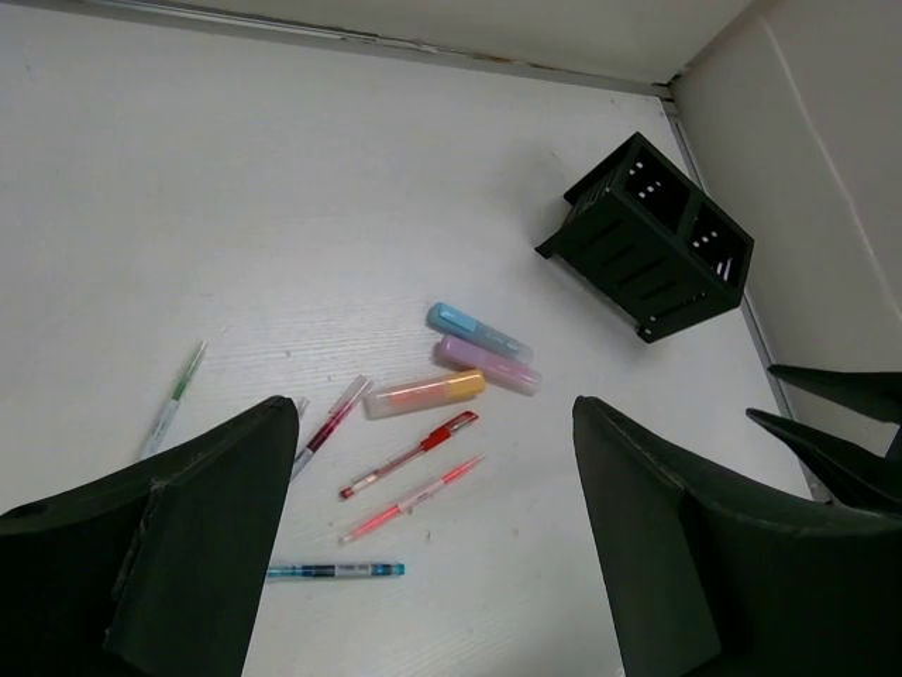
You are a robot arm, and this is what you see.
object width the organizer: 0.147 m
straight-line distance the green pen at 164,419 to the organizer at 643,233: 0.464 m
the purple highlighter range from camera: 0.562 m
